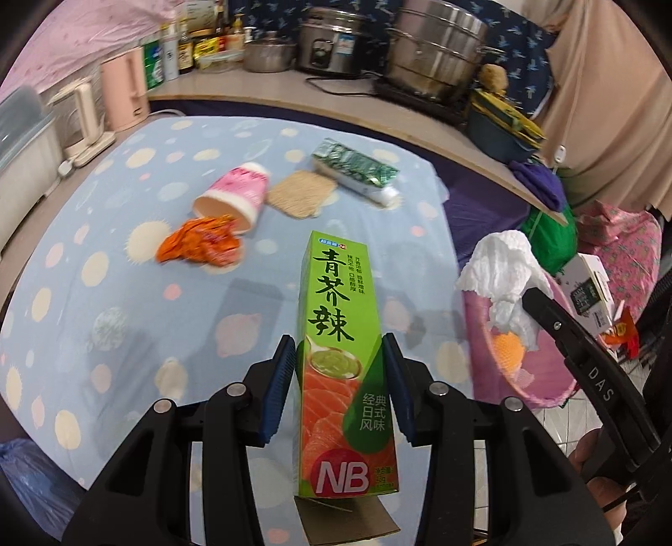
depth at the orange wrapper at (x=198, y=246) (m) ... 0.24
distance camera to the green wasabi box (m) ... 0.11
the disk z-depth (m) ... disk not visible
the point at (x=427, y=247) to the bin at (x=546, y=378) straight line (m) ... 0.31
